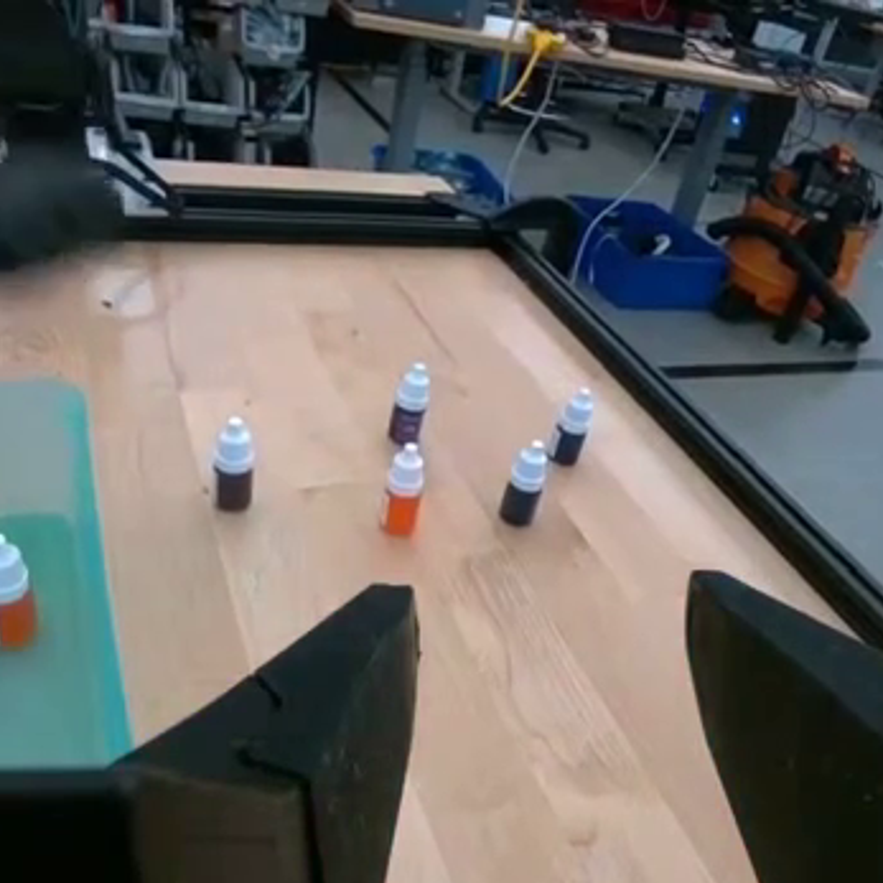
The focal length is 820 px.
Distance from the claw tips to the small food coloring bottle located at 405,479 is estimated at 29.5 centimeters.
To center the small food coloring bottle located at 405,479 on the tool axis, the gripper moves 4.5 centimeters to the left and 9.3 centimeters down.
